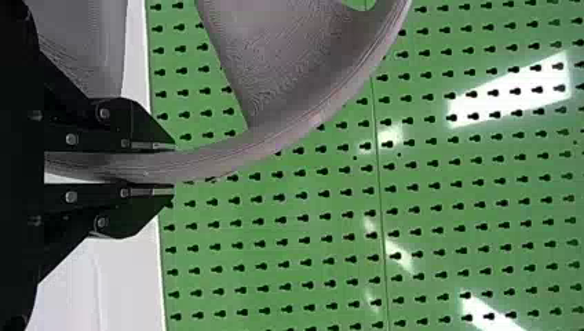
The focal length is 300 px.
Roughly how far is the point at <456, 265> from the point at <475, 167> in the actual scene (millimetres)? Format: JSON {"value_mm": 223}
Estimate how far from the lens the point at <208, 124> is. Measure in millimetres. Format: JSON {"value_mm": 666}
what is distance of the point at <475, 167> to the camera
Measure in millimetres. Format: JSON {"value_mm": 659}
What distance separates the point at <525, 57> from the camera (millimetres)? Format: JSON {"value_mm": 649}
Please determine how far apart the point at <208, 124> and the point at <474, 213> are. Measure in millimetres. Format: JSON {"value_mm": 626}
